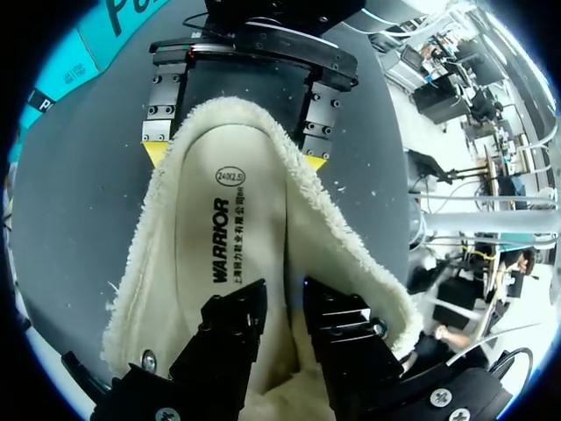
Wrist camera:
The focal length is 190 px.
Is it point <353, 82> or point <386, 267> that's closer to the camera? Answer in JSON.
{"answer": "point <353, 82>"}

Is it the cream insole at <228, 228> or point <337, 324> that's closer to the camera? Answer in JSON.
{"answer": "point <337, 324>"}

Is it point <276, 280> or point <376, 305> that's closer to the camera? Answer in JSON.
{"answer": "point <376, 305>"}

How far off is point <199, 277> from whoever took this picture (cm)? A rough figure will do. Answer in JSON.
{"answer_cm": 10}

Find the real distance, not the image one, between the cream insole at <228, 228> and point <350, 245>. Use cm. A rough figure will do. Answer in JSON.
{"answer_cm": 7}

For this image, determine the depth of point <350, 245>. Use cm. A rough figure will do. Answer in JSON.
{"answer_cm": 8}

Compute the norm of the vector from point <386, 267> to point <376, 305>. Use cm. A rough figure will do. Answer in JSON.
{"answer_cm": 13}

